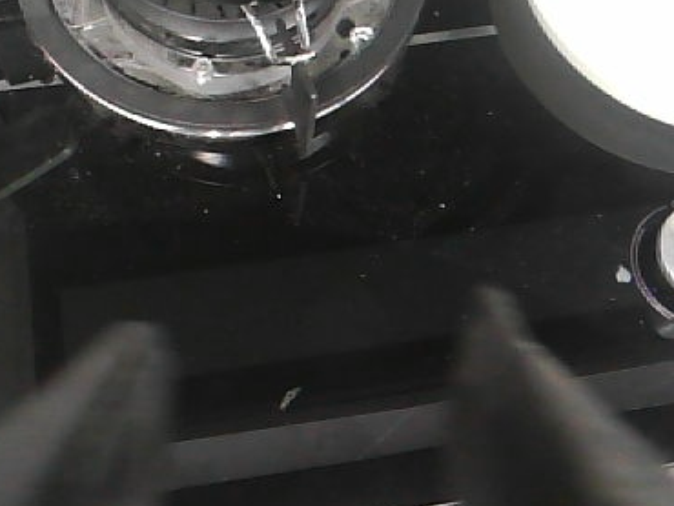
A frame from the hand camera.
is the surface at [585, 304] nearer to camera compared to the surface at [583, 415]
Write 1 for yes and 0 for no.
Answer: 0
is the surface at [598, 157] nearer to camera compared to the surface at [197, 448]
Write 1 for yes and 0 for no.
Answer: 0
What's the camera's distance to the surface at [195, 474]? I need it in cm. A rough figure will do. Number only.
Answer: 32
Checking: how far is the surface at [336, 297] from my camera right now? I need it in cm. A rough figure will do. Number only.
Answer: 35
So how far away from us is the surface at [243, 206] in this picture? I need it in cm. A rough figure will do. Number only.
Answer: 36
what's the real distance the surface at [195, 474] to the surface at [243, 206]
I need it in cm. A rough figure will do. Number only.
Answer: 10
